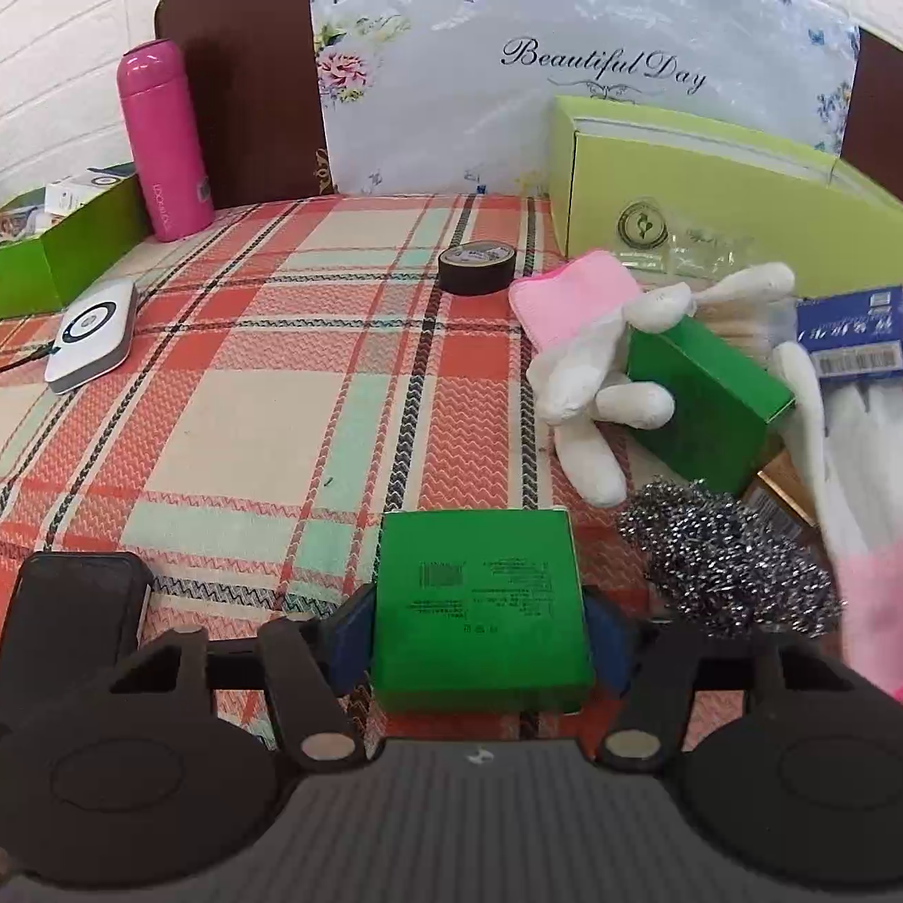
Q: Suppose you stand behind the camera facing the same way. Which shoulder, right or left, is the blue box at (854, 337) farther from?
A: left
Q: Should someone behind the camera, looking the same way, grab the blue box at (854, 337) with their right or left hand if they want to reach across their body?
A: left
